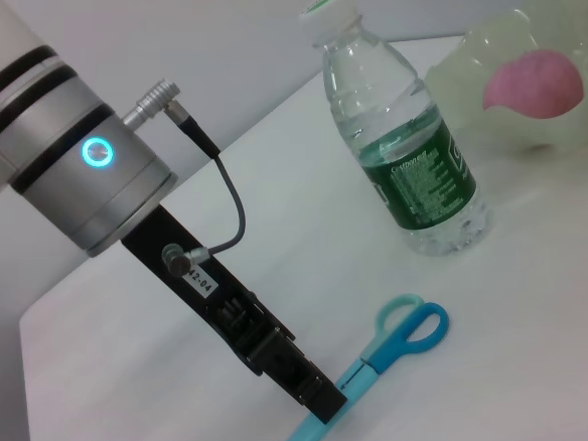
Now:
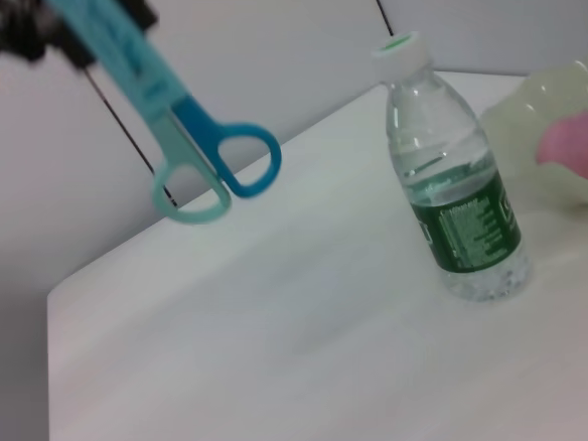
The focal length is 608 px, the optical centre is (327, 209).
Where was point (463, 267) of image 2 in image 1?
[422, 222]
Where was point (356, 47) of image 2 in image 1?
[301, 29]
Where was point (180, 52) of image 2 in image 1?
[121, 55]
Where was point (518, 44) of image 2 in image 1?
[457, 3]
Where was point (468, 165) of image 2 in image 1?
[414, 119]
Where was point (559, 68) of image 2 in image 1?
[497, 18]
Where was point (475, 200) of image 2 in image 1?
[424, 153]
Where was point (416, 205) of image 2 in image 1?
[367, 167]
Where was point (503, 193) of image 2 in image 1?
[452, 143]
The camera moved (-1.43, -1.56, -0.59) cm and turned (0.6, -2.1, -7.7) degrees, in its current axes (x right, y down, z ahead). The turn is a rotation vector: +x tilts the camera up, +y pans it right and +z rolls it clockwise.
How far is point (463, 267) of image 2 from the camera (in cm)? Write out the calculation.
Match in image 1: (422, 222)
Lens distortion: small
Corrected for the turn = (422, 222) rotated by (-0.6, 2.1, 7.7) degrees = (442, 243)
Parallax in y = 243 − 267 = -24 px
Pixels from centre = 243 − 209 = 34 px
Depth = (focal length × move down − pixels from centre × move ahead) ÷ parallax = (608 × (-1.56) − 34 × (-0.59)) ÷ (-24) = (-948.48 − (-20.06)) ÷ (-24) = -928.42 ÷ (-24) = 38.7 cm
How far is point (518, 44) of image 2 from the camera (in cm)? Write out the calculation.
Match in image 1: (457, 3)
Lens distortion: small
Corrected for the turn = (457, 3) rotated by (-0.6, 2.1, 7.7) degrees = (506, 29)
Parallax in y = 29 − 44 = -15 px
Pixels from centre = 29 − 209 = -180 px
Depth = (focal length × move down − pixels from centre × move ahead) ÷ parallax = (608 × (-1.56) − (-180) × (-0.59)) ÷ (-15) = (-948.48 − 106.2) ÷ (-15) = -1054.68 ÷ (-15) = 70.3 cm
